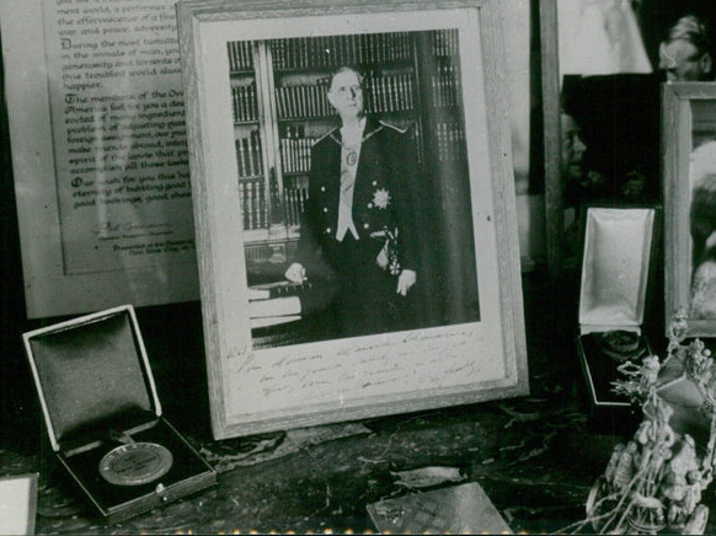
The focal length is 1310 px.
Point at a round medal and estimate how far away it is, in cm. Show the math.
Pixel: (135, 464)
Endpoints: (100, 470), (171, 457)
Size in pixels = √((171 − 100)² + (470 − 457)²) = 72 px
Physical size ≈ 6.0 cm
Distance = focal length × physical size ÷ size in pixels = 1310 × 6.0 ÷ 72 = 109.2 cm
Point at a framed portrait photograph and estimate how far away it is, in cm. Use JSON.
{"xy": [352, 205], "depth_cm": 117.2}
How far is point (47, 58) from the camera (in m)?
1.274
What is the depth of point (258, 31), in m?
1.149
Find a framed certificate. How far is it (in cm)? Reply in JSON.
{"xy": [117, 58], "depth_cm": 128.5}
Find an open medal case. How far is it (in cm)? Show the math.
Pixel: (614, 305)
Endpoints: (599, 425), (621, 209)
Size in pixels = √((621 − 599)² + (425 − 209)²) = 217 px
Physical size ≈ 21.0 cm
Distance = focal length × physical size ÷ size in pixels = 1310 × 21.0 ÷ 217 = 126.8 cm
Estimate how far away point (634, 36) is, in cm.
136.8
